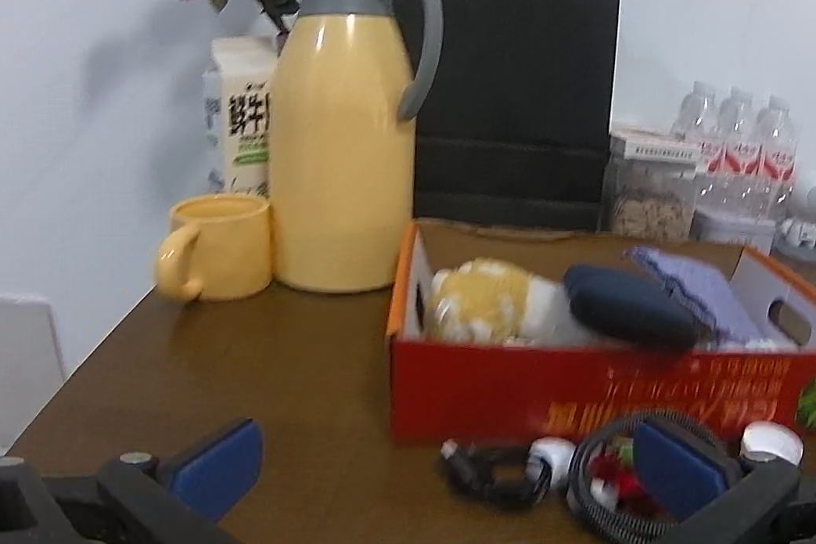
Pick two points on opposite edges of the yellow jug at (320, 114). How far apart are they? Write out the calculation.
Actual span ~ 13.3 cm
Endpoints: (270, 106), (414, 131)
Span in pixels = sqrt((414 - 270)**2 + (131 - 106)**2) = 146 px
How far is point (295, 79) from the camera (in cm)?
47.6
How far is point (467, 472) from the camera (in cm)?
28.8
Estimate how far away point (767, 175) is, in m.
0.725
